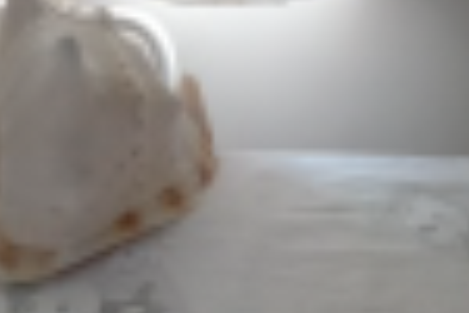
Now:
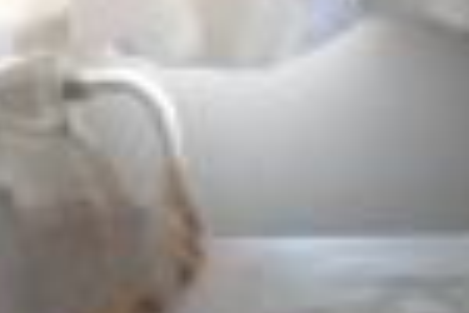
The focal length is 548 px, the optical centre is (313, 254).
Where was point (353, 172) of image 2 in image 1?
[337, 122]
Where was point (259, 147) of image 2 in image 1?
[248, 94]
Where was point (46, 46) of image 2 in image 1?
out of view
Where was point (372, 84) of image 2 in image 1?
[361, 38]
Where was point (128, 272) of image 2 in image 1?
[158, 159]
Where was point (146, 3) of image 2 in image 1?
out of view
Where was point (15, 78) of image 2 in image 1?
hidden
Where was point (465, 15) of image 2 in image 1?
out of view
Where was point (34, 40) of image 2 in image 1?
out of view
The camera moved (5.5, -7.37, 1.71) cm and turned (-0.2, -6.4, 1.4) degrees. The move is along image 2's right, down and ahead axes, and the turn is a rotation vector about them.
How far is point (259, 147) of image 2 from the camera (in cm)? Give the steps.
Match in image 1: (248, 94)
Lens distortion: too large to triangulate
Depth: about 66.7 cm
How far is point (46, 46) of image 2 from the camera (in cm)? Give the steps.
Match in image 1: out of view, so can't triangulate
Depth: about 56.9 cm
